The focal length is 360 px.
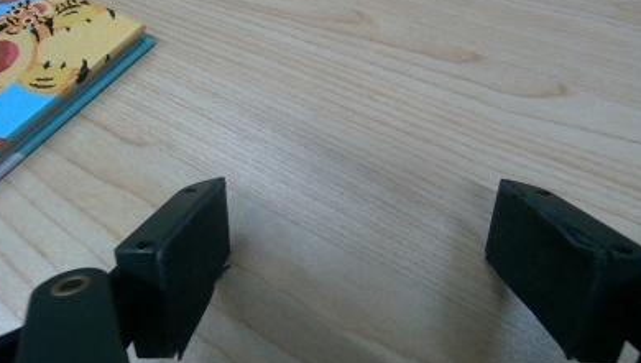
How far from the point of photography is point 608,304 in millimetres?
59

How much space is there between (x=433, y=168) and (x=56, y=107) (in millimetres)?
127

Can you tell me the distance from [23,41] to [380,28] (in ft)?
0.44

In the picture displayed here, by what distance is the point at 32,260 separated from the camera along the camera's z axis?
0.10 m

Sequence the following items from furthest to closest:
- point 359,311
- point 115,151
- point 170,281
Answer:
point 115,151 → point 359,311 → point 170,281

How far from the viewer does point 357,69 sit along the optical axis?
13.7cm

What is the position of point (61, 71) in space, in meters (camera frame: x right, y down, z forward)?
(-0.090, -0.038, 0.124)

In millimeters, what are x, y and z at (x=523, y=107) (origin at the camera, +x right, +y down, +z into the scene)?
(72, -26, 126)

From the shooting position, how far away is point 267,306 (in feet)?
0.31

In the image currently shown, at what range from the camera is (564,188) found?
0.11 meters

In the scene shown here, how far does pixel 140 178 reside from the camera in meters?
0.12

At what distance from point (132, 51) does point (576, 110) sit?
6.53 inches

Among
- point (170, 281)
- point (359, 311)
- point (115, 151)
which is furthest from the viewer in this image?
point (115, 151)

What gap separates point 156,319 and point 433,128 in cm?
10.0

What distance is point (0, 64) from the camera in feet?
0.41

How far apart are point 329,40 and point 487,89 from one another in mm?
64

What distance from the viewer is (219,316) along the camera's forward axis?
0.309ft

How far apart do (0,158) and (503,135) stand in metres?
0.16

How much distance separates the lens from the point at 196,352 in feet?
0.29

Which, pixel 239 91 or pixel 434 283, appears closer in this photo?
pixel 434 283

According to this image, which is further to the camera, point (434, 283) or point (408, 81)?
point (408, 81)

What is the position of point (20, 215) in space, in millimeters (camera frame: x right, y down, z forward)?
(-92, 11, 109)

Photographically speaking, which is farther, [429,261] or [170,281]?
[429,261]
